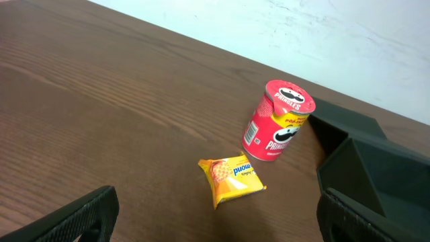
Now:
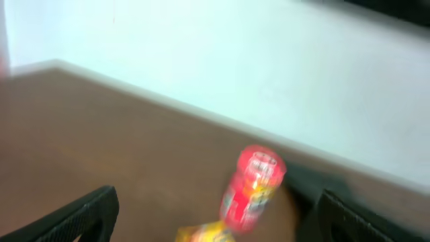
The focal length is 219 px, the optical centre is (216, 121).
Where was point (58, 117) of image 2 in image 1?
[71, 45]
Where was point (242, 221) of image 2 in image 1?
[268, 151]
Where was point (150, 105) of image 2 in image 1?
[167, 36]
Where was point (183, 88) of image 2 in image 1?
[202, 16]
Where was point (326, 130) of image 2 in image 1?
[362, 66]
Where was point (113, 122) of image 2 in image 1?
[128, 52]
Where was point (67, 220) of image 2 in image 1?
on the gripper
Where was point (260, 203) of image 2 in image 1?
[287, 134]
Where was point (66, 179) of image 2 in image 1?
[86, 105]
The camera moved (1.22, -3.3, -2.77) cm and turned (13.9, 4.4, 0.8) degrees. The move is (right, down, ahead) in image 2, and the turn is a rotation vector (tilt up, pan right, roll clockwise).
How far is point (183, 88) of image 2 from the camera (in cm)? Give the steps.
Same point in image 1: (202, 16)
Lens distortion: small
With the camera's turn undone = (202, 16) rotated by (-13.9, -4.4, -0.8) degrees = (186, 75)
Disparity in y = 75 - 88 = -13 px
Pixels from centre = 75 - 121 = -46 px
Depth = (focal length * move down - pixels from centre * move ahead) / disparity = (219 * (-3.3) - (-46) * (-2.77)) / (-13) = (-722.7 - 127.42) / (-13) = -850.12 / (-13) = 65.4 cm
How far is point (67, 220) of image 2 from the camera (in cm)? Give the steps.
Same point in image 1: it moves with the camera, so can't triangulate
Depth ≈ 6.5 cm
